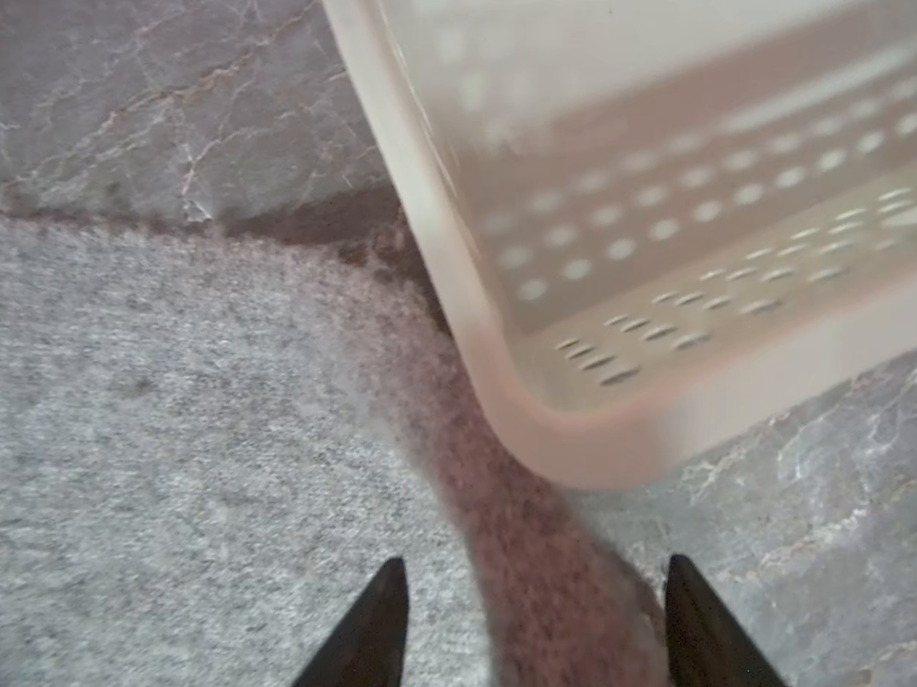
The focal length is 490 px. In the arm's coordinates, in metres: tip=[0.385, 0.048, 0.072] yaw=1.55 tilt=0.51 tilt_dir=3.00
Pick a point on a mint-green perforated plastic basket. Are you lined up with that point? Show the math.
Mint-green perforated plastic basket: pixel (597, 431)
Spot straight below the gripper: (519, 494)
Error right in the picture ≈ 0.007 m
Error up in the picture ≈ 0.033 m
Picture right, in the arm's axes = (cos(yaw), sin(yaw)) = (cos(1.55), sin(1.55)) = (0.021, 1.000)
Picture up, in the arm's axes = (-sin(yaw), cos(yaw)) = (-1.000, 0.021)
Move = error right × picture right + error up × picture up = 0.007 × (0.021, 1.000) + 0.033 × (-1.000, 0.021) = (-0.033, 0.008) m
Target = tip + move = (0.385, 0.048) + (-0.033, 0.008) = (0.352, 0.056) m
Distance to move = √((-0.033)² + 0.008²) = 0.034 m
Lined up (within 0.02 m)? 0.034 ≥ 0.02, so no
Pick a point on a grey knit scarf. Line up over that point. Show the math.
Grey knit scarf: pixel (102, 375)
Spot straight below the gripper: (519, 494)
Error right in the picture ≈ -0.124 m
Error up in the picture ≈ 0.034 m
Picture right, in the arm's axes = (cos(yaw), sin(yaw)) = (cos(1.55), sin(1.55)) = (0.021, 1.000)
Picture up, in the arm's axes = (-sin(yaw), cos(yaw)) = (-1.000, 0.021)
Move = error right × picture right + error up × picture up = -0.124 × (0.021, 1.000) + 0.034 × (-1.000, 0.021) = (-0.037, -0.123) m
Target = tip + move = (0.385, 0.048) + (-0.037, -0.123) = (0.348, -0.075) m
Distance to move = √((-0.037)² + (-0.123)²) = 0.128 m
Lined up before the move (within 0.02 m)? 0.128 ≥ 0.02, so no
